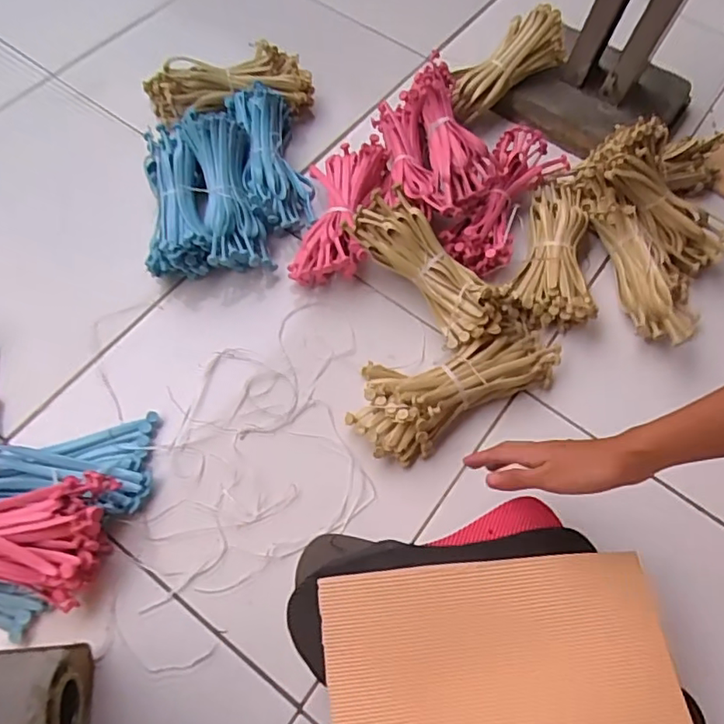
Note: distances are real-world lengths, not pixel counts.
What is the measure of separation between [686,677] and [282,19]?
3.694 feet

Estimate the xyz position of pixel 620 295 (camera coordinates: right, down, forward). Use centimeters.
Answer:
(31.3, -8.0, 68.7)

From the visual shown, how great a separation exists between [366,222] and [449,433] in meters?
0.258

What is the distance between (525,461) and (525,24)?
1.992 ft

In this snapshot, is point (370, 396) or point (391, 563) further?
point (370, 396)

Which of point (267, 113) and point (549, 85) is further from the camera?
point (549, 85)

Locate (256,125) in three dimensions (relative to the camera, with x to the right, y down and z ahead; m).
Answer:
(-0.133, -0.300, 0.719)

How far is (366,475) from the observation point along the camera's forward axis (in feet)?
1.963

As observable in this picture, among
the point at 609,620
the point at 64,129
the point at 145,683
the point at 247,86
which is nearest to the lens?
the point at 609,620

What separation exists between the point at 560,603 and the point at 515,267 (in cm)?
37.8

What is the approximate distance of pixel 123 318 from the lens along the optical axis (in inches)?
25.98

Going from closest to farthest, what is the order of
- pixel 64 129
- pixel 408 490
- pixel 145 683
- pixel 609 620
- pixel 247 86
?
pixel 609 620, pixel 145 683, pixel 408 490, pixel 247 86, pixel 64 129

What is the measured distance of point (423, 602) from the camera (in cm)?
45.0

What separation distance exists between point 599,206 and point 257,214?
1.363 ft

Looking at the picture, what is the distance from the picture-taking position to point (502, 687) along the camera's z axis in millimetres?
438

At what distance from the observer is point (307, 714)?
0.507 m

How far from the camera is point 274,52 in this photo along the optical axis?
762mm

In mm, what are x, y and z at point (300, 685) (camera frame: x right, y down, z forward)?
(-57, 297, 520)

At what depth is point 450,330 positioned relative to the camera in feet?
2.091

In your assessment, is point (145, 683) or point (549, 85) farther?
point (549, 85)

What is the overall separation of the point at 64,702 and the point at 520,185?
71.1 centimetres

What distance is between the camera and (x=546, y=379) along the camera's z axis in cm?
64.3

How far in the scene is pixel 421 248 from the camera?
2.126 feet
